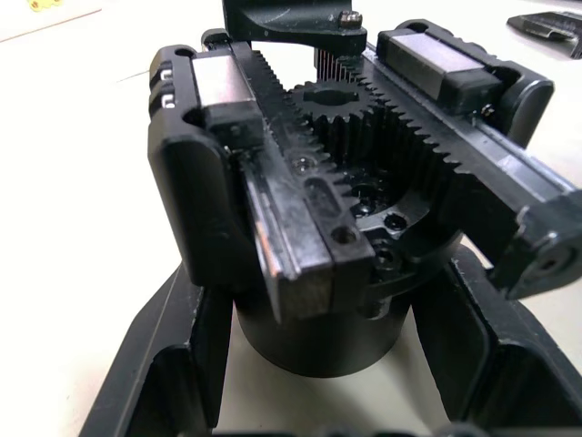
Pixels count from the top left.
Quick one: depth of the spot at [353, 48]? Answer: About 0.074 m
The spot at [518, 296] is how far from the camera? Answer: About 0.049 m
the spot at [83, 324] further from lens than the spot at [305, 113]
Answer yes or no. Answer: Yes
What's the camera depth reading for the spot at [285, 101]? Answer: About 0.062 m
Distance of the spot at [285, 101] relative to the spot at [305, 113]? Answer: About 0.005 m
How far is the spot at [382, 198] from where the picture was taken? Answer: About 0.063 m
